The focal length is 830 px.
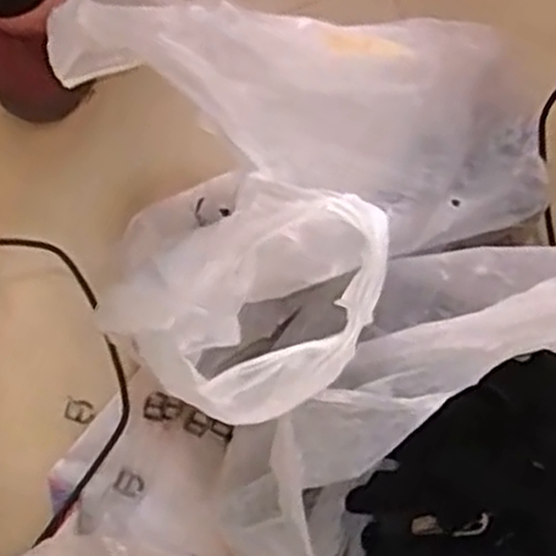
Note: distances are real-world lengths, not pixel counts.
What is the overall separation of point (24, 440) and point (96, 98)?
286mm

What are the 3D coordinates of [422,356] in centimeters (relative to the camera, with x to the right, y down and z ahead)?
(6.2, 3.4, 35.0)

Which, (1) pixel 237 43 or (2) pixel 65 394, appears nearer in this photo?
(1) pixel 237 43

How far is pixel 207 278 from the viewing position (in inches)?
12.53

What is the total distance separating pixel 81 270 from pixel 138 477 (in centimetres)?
15.8

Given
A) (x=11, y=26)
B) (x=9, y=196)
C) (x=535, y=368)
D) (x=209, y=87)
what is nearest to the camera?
(x=209, y=87)

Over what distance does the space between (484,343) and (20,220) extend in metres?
0.476

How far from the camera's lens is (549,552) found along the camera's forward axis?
1.419 ft

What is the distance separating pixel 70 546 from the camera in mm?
526

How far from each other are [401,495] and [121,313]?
18.2 cm

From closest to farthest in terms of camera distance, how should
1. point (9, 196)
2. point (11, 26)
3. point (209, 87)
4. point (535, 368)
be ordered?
point (209, 87) < point (535, 368) < point (11, 26) < point (9, 196)

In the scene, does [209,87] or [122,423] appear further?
[122,423]

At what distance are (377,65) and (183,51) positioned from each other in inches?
5.03

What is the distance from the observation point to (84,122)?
2.317ft

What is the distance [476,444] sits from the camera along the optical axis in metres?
0.428

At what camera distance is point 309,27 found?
473mm

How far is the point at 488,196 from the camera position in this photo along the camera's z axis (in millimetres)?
543

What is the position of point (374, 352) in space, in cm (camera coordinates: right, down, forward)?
(4.4, 3.4, 37.7)

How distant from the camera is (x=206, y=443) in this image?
615 millimetres

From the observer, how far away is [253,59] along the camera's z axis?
459mm

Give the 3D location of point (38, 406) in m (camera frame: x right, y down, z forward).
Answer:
(-0.180, 0.097, 0.625)

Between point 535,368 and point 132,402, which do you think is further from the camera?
point 132,402
